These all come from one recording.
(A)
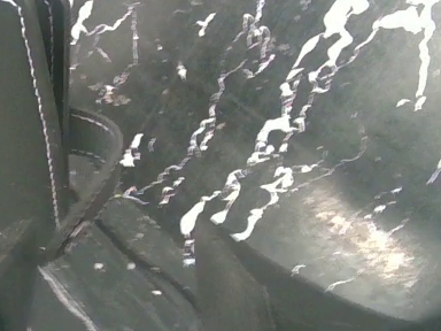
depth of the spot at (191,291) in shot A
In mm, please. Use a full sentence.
Looking through the camera, the spot at (191,291) in shot A is about 347 millimeters away.
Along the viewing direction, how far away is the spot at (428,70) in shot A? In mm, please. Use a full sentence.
Seen from the camera, the spot at (428,70) in shot A lies at a depth of 280 millimeters.
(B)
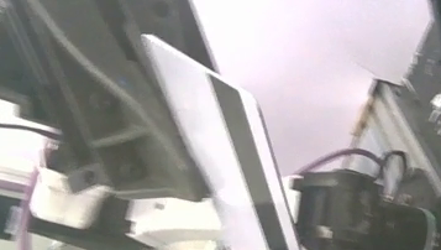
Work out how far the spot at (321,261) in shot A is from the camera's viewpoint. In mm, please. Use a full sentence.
The spot at (321,261) in shot A appears at a camera distance of 306 millimeters.
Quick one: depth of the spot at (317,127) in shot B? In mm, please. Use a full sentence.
From where the picture was taken, the spot at (317,127) in shot B is about 818 millimeters away.
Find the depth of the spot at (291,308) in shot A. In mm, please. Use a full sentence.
The z-distance from the camera to the spot at (291,308) in shot A is 81 millimeters.
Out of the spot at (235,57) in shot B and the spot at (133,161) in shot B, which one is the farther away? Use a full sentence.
Of the pair the spot at (235,57) in shot B and the spot at (133,161) in shot B, the one farther out is the spot at (235,57) in shot B.
